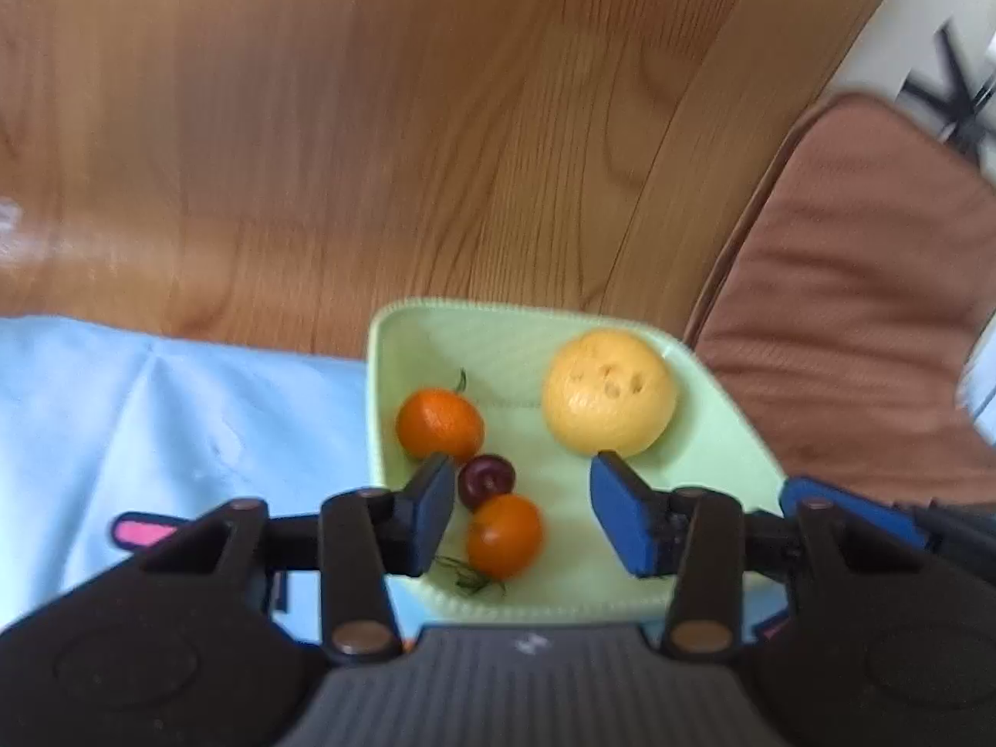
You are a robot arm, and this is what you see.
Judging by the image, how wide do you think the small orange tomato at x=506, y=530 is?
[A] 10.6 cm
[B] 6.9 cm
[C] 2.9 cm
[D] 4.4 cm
C
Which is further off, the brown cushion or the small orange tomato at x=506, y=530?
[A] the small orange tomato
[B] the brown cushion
B
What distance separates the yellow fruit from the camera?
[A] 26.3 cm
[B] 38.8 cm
A
